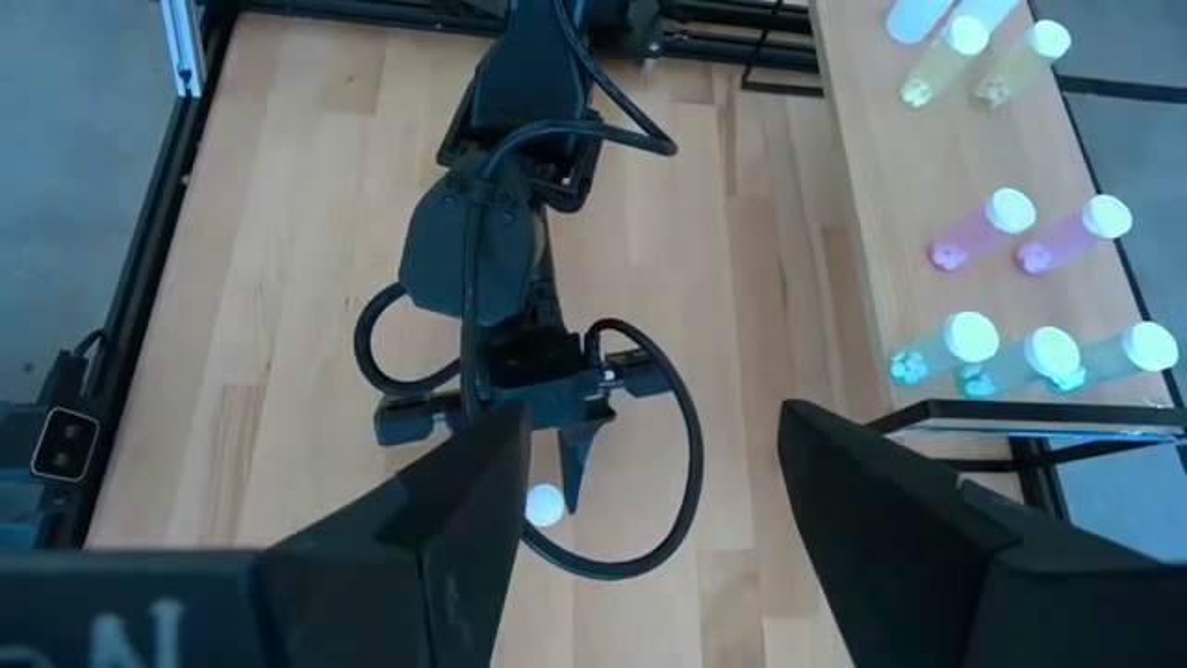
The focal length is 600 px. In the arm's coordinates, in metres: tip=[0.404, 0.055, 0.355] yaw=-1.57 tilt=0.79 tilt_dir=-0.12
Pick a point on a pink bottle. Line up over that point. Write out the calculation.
Pink bottle: pixel (1004, 216)
Where the gripper would land: (547, 558)
Offset right in the image ~ 0.248 m
Offset up in the image ~ 0.175 m
Image right, in the arm's axes = (cos(yaw), sin(yaw)) = (cos(-1.57), sin(-1.57)) = (0.001, -1.000)
Image up, in the arm's axes = (-sin(yaw), cos(yaw)) = (1.000, 0.001)
Move = offset right * image right + offset up * image up = 0.248 * (0.001, -1.000) + 0.175 * (1.000, 0.001) = (0.175, -0.248) m
New position = tip + move = (0.404, 0.055) + (0.175, -0.248) = (0.579, -0.193) m
Distance to move = sqrt(0.175**2 + (-0.248)**2) = 0.304 m
Lined up already (within 0.02 m)? 0.304 >= 0.02, so no
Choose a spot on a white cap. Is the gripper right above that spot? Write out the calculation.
White cap: pixel (970, 333)
Where the gripper would land: (547, 558)
Offset right in the image ~ 0.208 m
Offset up in the image ~ 0.100 m
Image right, in the arm's axes = (cos(yaw), sin(yaw)) = (cos(-1.57), sin(-1.57)) = (0.001, -1.000)
Image up, in the arm's axes = (-sin(yaw), cos(yaw)) = (1.000, 0.001)
Move = offset right * image right + offset up * image up = 0.208 * (0.001, -1.000) + 0.100 * (1.000, 0.001) = (0.100, -0.208) m
New position = tip + move = (0.404, 0.055) + (0.100, -0.208) = (0.504, -0.153) m
Distance to move = sqrt(0.100**2 + (-0.208)**2) = 0.231 m
Lined up (within 0.02 m)? 0.231 >= 0.02, so no
